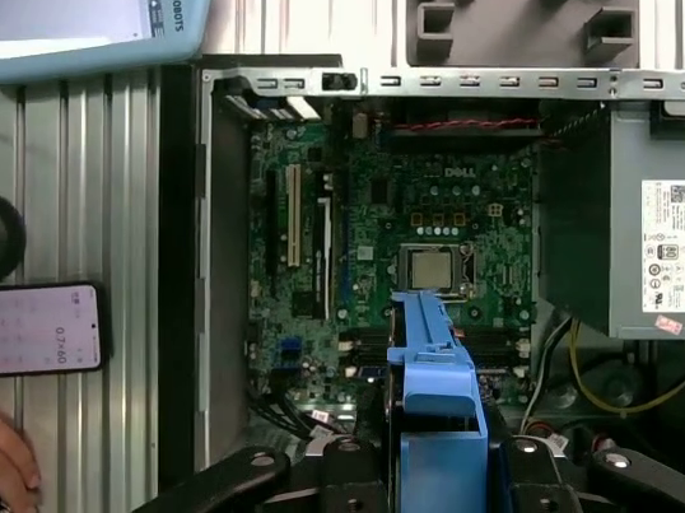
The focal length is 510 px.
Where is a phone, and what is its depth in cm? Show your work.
Location: (47, 329)
Endpoints: (45, 285), (50, 372)
Size in the image = √((50 - 45)² + (372 - 285)²) = 87 px
Physical size ≈ 7.6 cm
Depth = focal length × physical size / size in the image = 510 × 7.6 / 87 = 44.6 cm
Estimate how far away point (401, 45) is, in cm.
44.8
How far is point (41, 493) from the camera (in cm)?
45.0
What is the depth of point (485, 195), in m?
0.43
